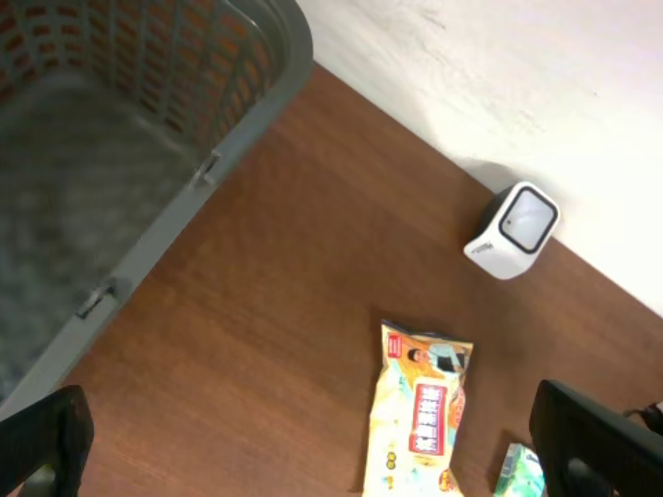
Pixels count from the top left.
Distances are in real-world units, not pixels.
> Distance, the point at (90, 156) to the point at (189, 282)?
about 184 millimetres
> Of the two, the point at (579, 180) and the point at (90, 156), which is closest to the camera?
the point at (90, 156)
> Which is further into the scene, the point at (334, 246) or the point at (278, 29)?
the point at (334, 246)
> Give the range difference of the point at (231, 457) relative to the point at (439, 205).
about -216 millimetres
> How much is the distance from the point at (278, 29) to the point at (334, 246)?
about 321 millimetres
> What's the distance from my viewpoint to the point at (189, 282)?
about 533 millimetres
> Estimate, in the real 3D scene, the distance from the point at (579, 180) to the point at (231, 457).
about 607 millimetres
